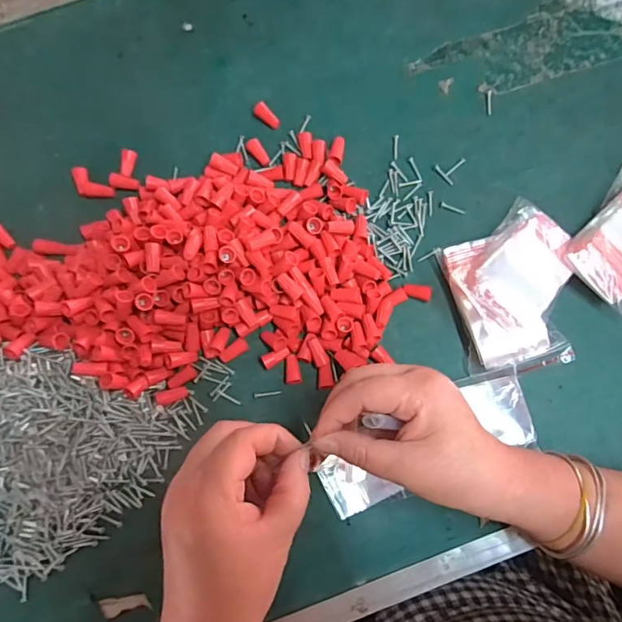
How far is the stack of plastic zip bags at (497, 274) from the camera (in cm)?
36.4
